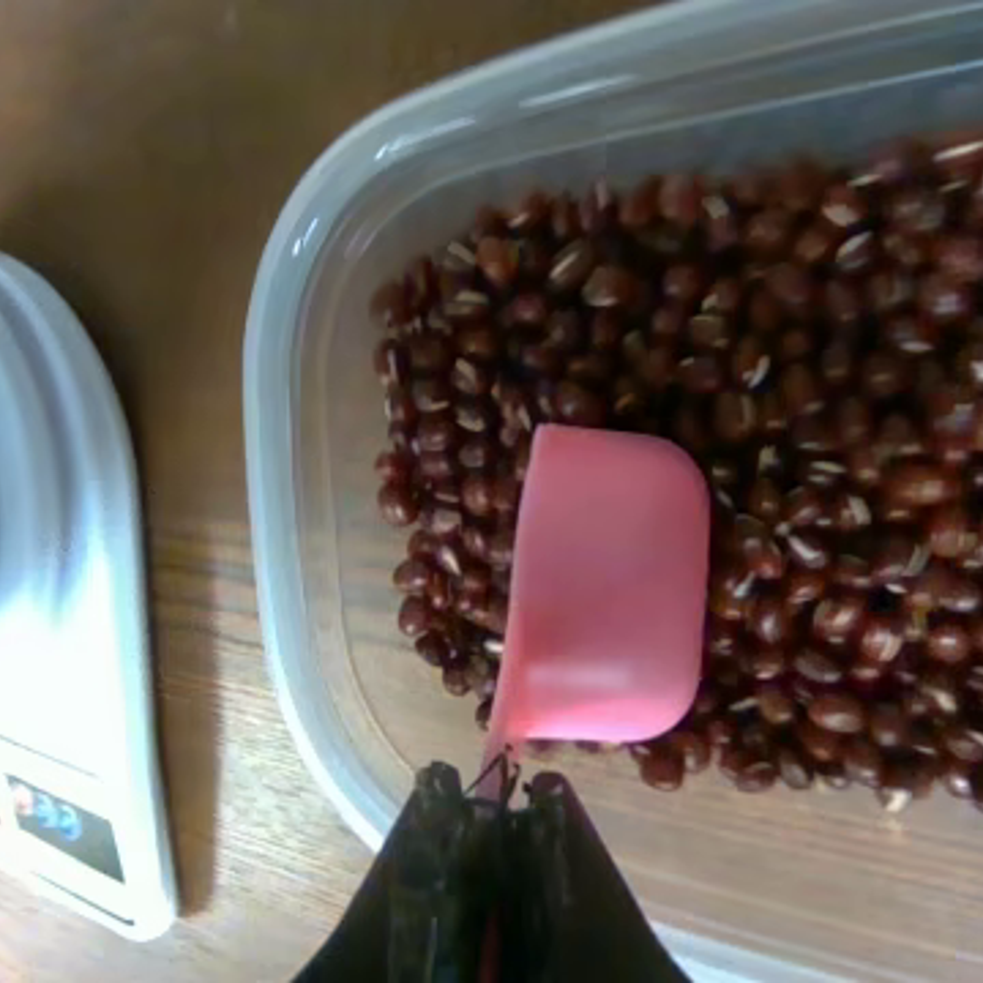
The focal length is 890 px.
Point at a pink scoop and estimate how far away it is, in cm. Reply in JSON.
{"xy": [607, 602], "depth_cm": 11.6}
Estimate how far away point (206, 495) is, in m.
0.263
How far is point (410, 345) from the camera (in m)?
0.146
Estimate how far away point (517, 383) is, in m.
0.140
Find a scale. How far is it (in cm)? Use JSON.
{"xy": [17, 705], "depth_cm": 29.0}
